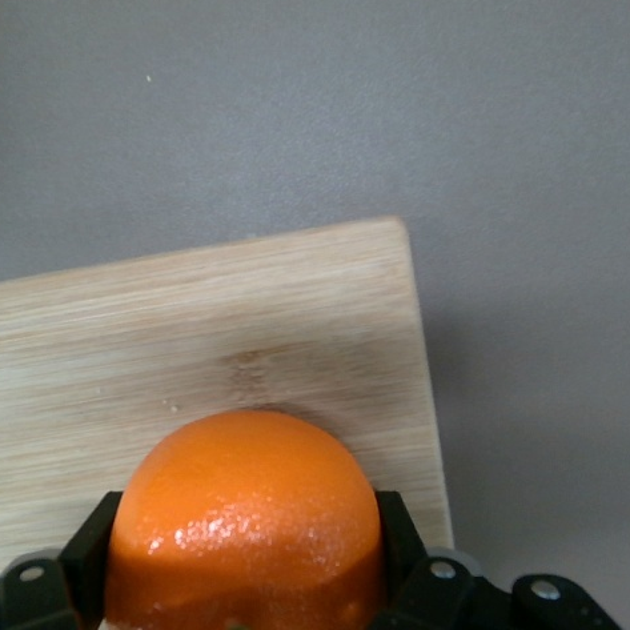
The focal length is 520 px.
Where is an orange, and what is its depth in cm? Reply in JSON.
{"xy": [247, 526], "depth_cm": 11.6}
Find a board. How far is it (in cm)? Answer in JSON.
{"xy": [12, 400], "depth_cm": 16.7}
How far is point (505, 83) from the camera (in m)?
0.165
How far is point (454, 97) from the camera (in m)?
0.166
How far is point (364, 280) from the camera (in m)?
0.160
